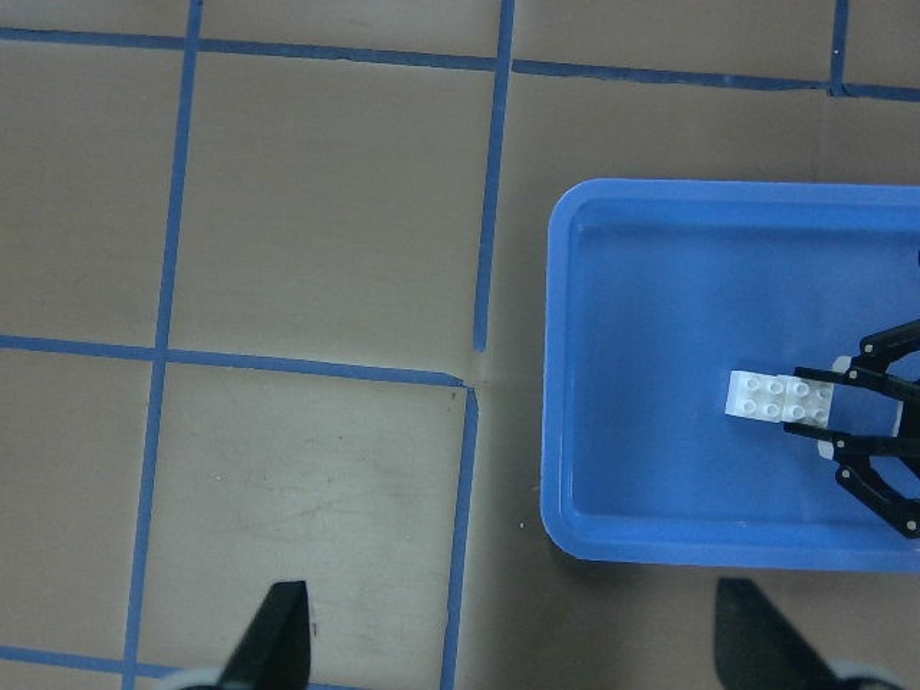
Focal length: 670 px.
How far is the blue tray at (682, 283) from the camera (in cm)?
46.2
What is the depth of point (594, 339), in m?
0.496
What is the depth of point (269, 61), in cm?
51.4
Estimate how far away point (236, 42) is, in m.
0.515
